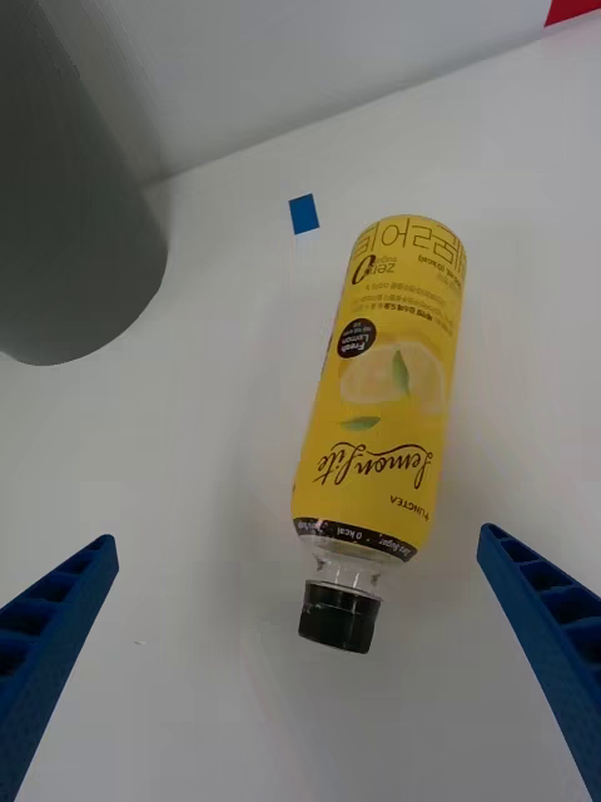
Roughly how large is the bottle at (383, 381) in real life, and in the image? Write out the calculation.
Physical size ≈ 20.4 cm
Opposite edges: (337, 648), (413, 216)
Size in the image = √((413 - 337)² + (648 - 216)²) = 439 px
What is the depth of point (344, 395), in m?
0.215
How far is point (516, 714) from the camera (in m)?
0.198
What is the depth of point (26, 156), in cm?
24.6
